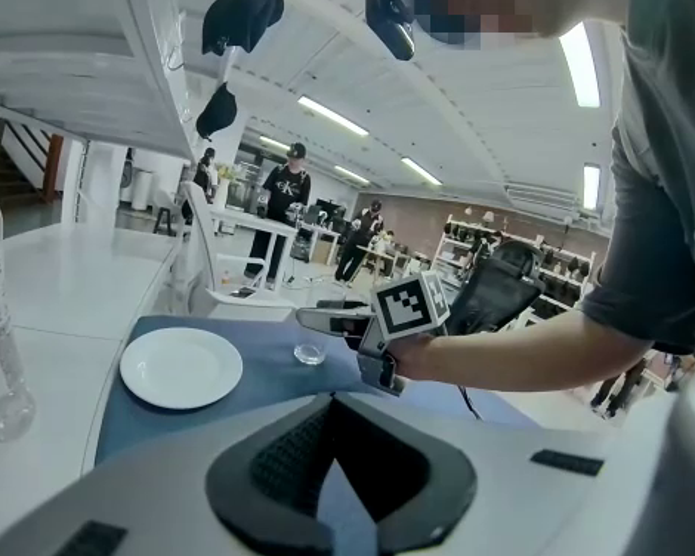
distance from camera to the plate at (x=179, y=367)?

about 0.23 meters

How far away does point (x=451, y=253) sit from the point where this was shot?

about 4.53 meters

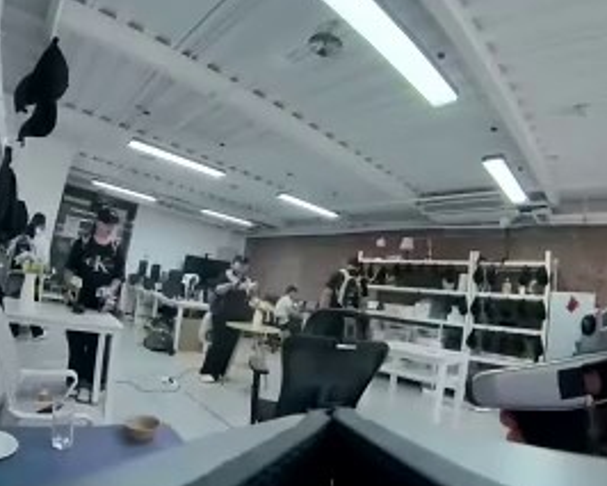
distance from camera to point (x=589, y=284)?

about 3.47 meters

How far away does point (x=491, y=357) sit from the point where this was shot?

about 3.84 meters

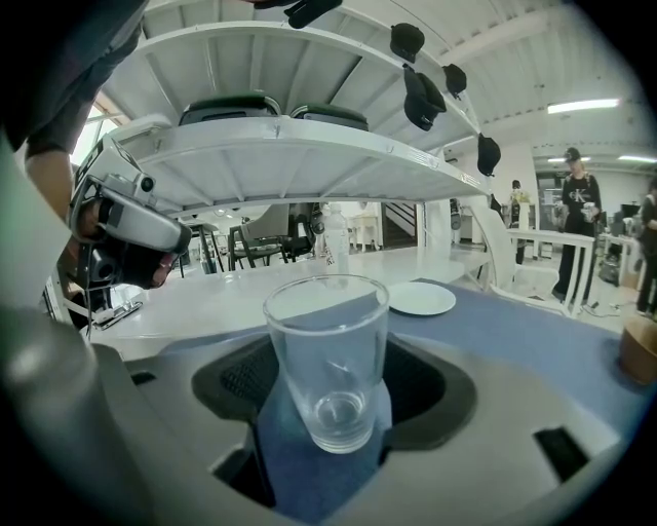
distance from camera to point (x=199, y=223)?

about 1.11 meters

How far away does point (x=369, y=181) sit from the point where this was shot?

about 0.65 meters

